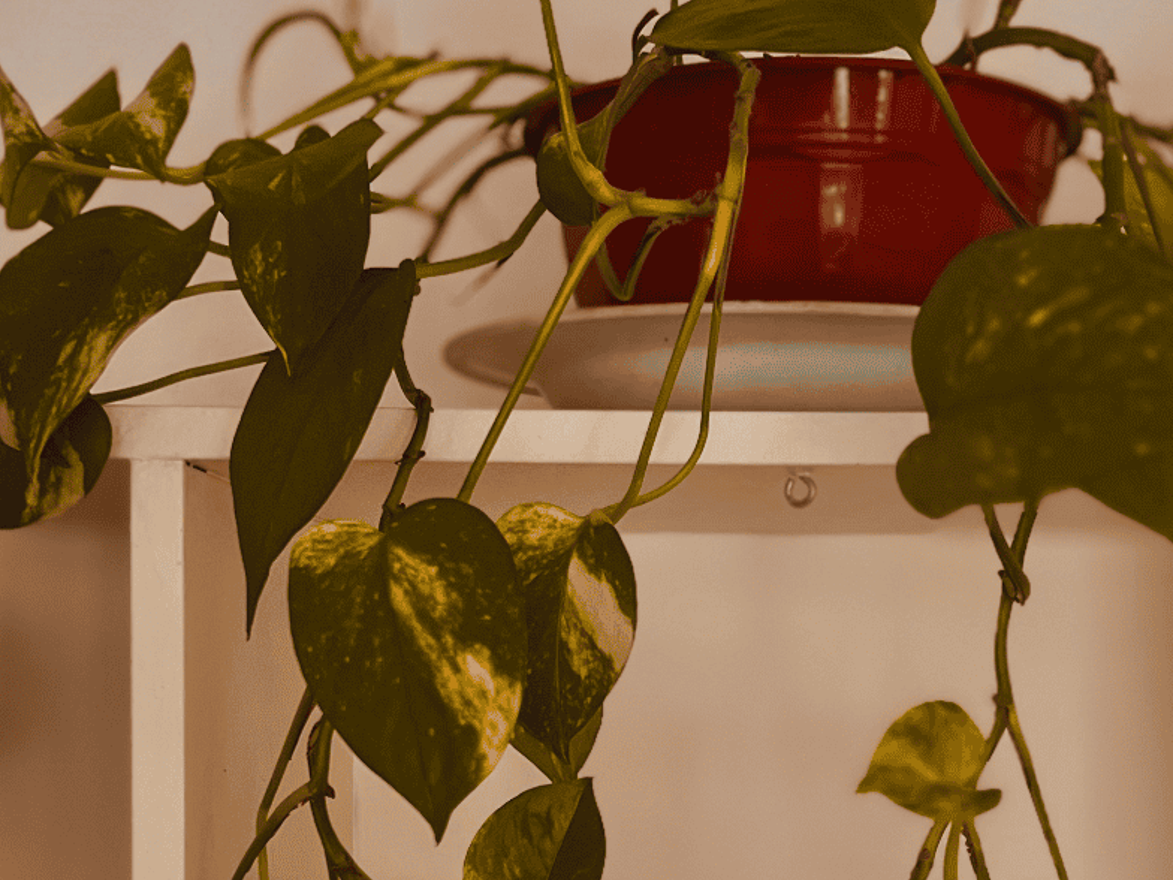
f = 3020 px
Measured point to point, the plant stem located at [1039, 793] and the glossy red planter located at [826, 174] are 165 millimetres apart.
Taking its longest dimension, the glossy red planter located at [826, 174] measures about 132 millimetres.
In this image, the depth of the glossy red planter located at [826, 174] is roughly 753 millimetres.
